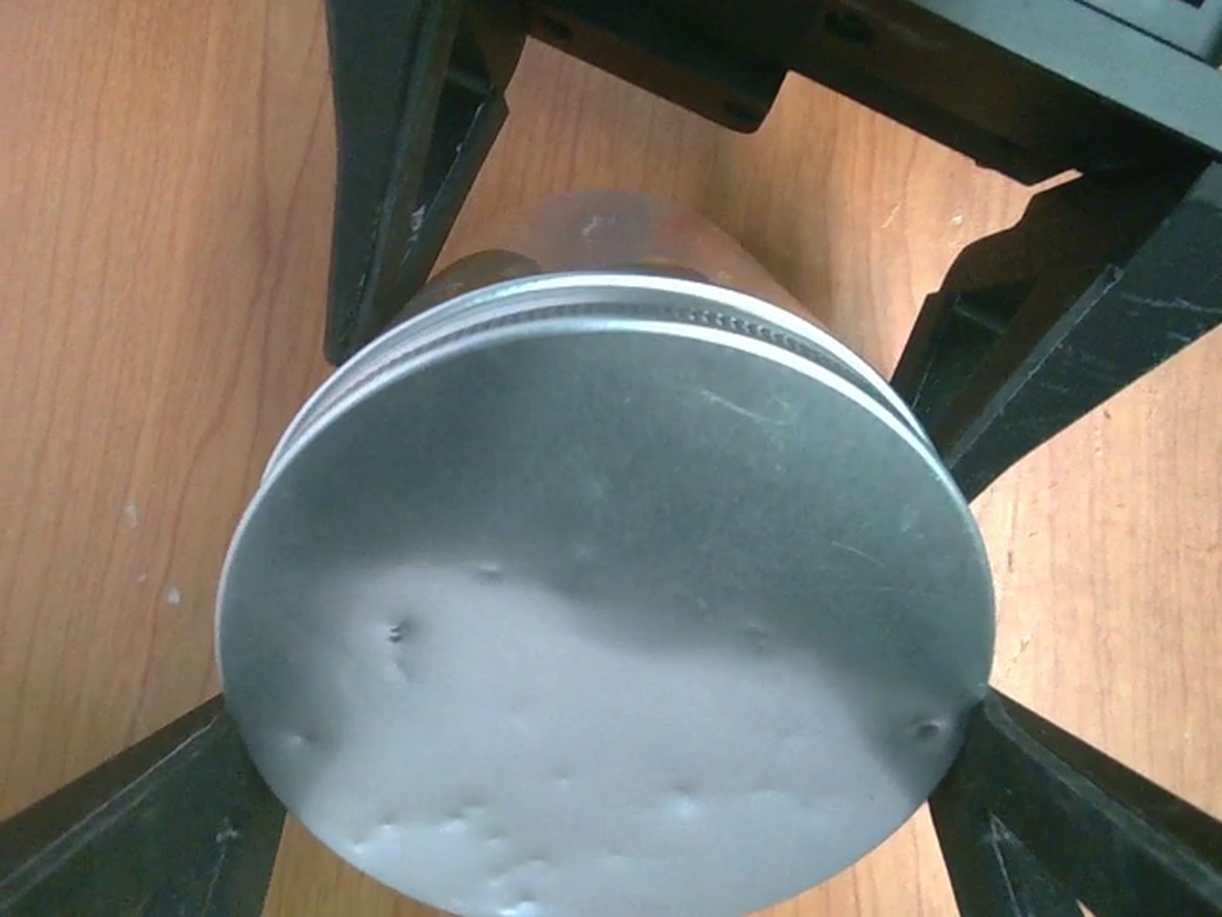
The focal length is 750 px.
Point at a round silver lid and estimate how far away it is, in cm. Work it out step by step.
Location: (611, 633)
Endpoints: (220, 596), (991, 596)
Size in the image = 991 − 220 = 771 px
True size ≈ 7.9 cm
Distance = focal length × true size / size in the image = 750 × 7.9 / 771 = 7.7 cm
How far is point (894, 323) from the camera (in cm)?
19.4
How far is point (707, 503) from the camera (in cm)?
7.0
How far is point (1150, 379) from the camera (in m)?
0.190
